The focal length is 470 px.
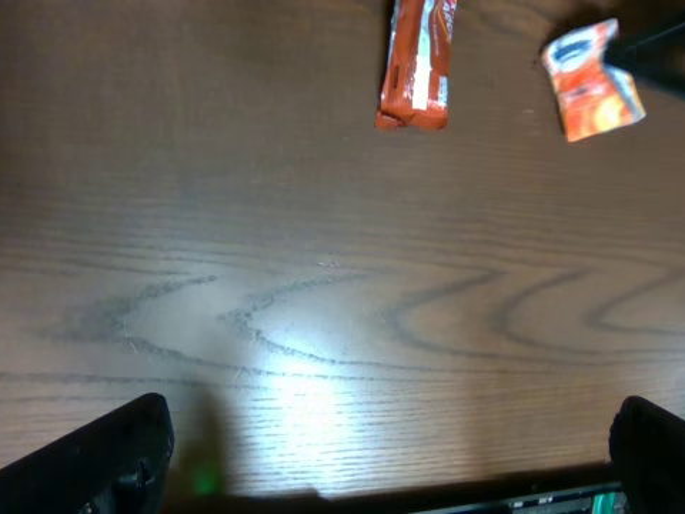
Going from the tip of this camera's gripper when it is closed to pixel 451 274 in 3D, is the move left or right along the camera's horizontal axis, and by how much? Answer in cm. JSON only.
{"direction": "right", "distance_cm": 8.0}

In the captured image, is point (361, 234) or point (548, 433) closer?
point (361, 234)

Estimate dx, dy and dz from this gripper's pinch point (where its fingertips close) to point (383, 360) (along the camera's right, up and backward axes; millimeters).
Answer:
(25, -50, -282)

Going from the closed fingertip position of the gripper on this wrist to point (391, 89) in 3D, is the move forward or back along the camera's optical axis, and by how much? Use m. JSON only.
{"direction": "forward", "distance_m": 0.214}

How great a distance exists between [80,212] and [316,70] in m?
0.181

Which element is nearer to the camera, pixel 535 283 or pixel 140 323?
pixel 140 323

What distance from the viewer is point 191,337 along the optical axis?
0.350m

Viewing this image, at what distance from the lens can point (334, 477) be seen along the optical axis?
0.396 meters

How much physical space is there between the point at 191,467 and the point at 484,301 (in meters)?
0.268

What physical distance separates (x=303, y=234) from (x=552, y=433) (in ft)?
0.993

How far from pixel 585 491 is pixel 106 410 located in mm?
431

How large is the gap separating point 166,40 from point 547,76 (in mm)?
270

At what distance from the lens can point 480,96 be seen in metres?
0.337

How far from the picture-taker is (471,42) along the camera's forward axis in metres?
0.327

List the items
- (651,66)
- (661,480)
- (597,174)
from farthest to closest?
1. (597,174)
2. (651,66)
3. (661,480)

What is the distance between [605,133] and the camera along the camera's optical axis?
35.8cm

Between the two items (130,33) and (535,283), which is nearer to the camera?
(130,33)

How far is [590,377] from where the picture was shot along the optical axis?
1.353 feet

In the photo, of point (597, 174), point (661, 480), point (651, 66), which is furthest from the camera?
point (597, 174)

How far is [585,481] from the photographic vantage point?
0.436 meters

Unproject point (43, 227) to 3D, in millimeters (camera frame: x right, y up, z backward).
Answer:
(-192, 19, -318)

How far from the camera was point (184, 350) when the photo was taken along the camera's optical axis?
351mm

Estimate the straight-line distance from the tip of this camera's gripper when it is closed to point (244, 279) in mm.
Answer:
263

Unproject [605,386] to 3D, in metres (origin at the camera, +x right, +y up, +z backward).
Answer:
(0.251, -0.123, -0.417)

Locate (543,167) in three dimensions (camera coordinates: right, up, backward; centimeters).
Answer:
(16.1, 7.2, -35.8)

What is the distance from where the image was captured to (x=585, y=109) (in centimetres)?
33.2

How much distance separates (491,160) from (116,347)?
308 millimetres
